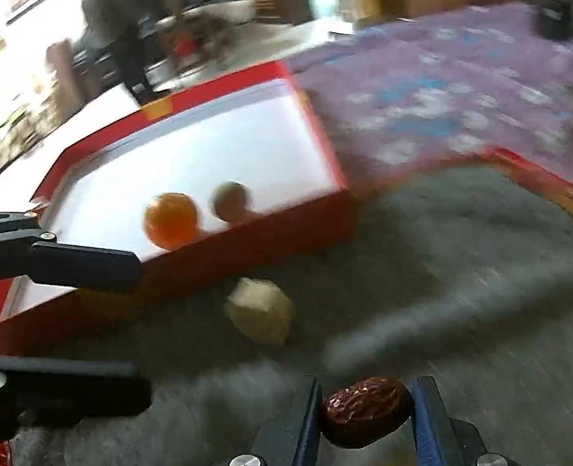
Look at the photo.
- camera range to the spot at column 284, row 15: 3457 mm
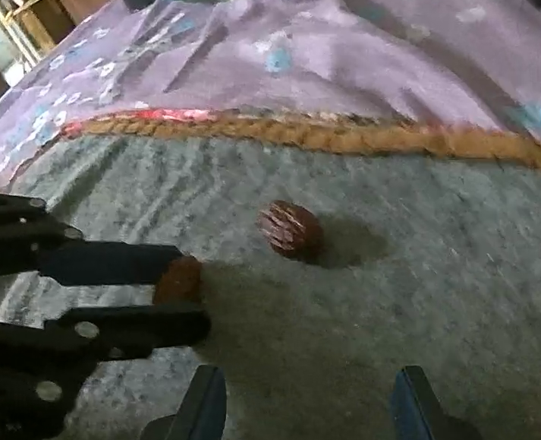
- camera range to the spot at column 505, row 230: 145 mm
